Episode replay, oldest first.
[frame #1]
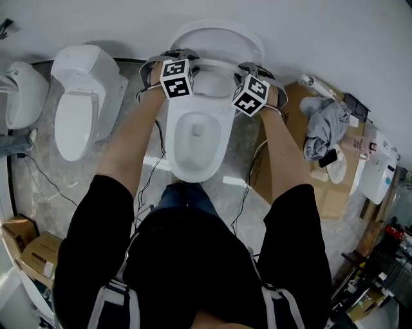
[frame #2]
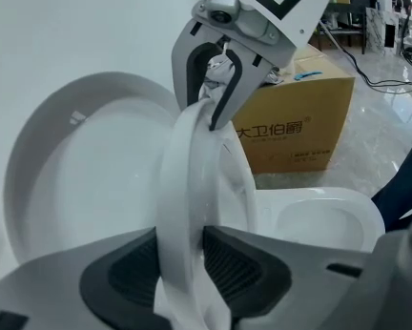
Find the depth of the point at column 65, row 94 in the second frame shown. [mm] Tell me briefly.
89 mm, roughly.
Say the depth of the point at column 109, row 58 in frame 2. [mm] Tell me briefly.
The point at column 109, row 58 in frame 2 sits about 305 mm away.
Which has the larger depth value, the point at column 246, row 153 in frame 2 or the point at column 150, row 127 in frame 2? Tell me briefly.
Farther: the point at column 246, row 153 in frame 2
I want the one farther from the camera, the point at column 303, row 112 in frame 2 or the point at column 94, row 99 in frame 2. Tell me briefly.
The point at column 303, row 112 in frame 2 is further away.
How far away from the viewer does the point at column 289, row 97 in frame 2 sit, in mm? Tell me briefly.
Roughly 556 mm from the viewpoint.
